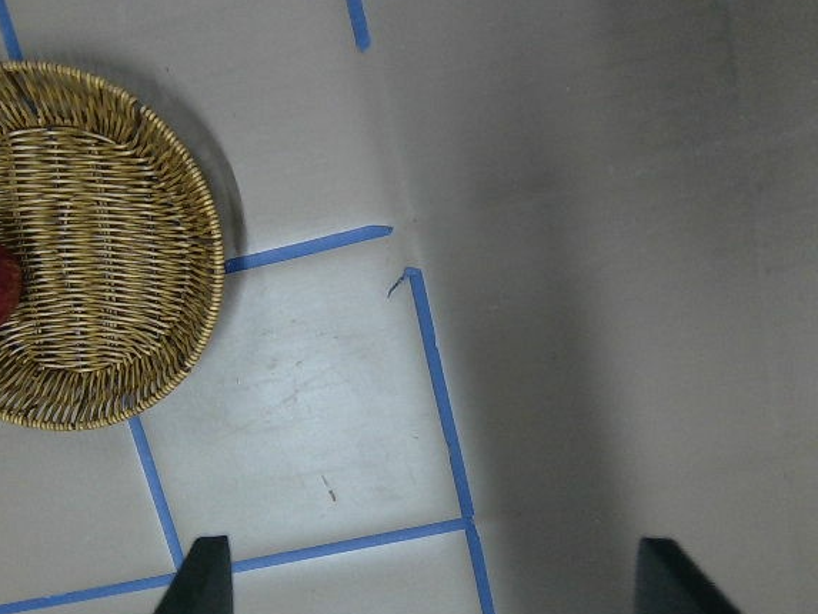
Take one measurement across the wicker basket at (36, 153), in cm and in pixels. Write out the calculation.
Actual size ≈ 24.4 cm
Edge pixels: (64, 67), (64, 429)
Size in the image = 429 - 67 = 362 px
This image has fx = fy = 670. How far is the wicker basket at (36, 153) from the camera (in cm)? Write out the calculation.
Depth = focal length * actual size / size in the image = 670 * 24.4 / 362 = 45.2 cm
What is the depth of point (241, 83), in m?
0.449
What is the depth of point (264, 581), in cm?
54.0
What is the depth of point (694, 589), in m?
0.117
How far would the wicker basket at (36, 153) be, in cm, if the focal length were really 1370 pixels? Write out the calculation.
Depth = focal length * actual size / size in the image = 1370 * 24.4 / 362 = 92.3 cm
